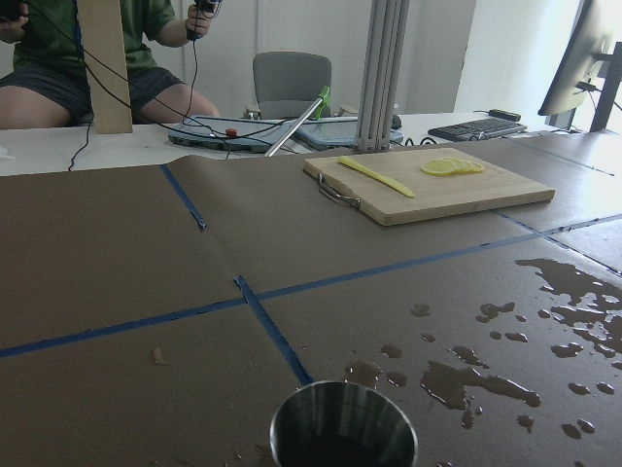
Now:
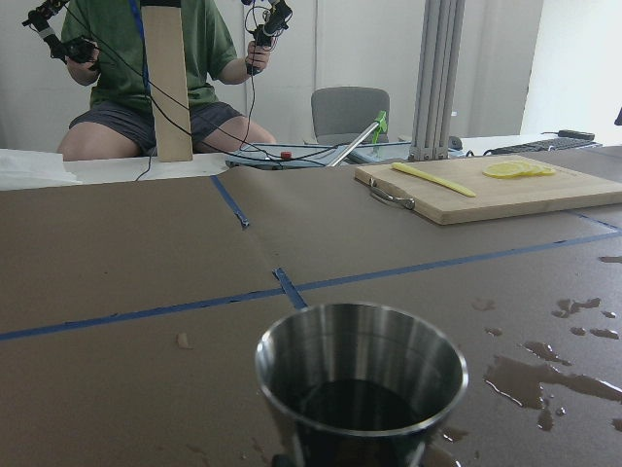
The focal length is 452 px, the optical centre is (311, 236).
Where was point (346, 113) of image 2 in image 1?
[288, 79]
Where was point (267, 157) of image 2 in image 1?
[212, 133]
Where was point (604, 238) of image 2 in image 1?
[521, 240]
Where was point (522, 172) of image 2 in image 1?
[455, 170]
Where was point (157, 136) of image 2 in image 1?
[94, 107]
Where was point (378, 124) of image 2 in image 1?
[322, 99]
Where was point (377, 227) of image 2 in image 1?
[327, 228]
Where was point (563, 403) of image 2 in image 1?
[481, 403]
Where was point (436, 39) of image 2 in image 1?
[382, 35]
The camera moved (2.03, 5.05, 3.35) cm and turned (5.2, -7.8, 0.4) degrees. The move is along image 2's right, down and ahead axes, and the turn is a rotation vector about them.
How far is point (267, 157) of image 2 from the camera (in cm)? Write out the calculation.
In image 1: (212, 133)
Lens distortion: small
With the camera's turn undone = (212, 133) rotated by (-5.2, 7.8, -0.4) degrees = (276, 178)
Shift in y = 178 - 157 = 21 px
Pixels from centre = 178 - 236 = -58 px
Depth = (focal length * move down - pixels from centre * move ahead) / shift = (452 * 5.05 - (-58) * 3.35) / 21 = (2282.6 - (-194.3)) / 21 = 2476.9 / 21 = 117.9 cm
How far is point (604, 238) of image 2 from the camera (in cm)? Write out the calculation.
In image 1: (521, 240)
Lens distortion: small
With the camera's turn undone = (521, 240) rotated by (-5.2, 7.8, -0.4) degrees = (603, 281)
Shift in y = 281 - 238 = 43 px
Pixels from centre = 281 - 236 = 45 px
Depth = (focal length * move down - pixels from centre * move ahead) / shift = (452 * 5.05 - 45 * 3.35) / 43 = (2282.6 - 150.75) / 43 = 2131.85 / 43 = 49.6 cm
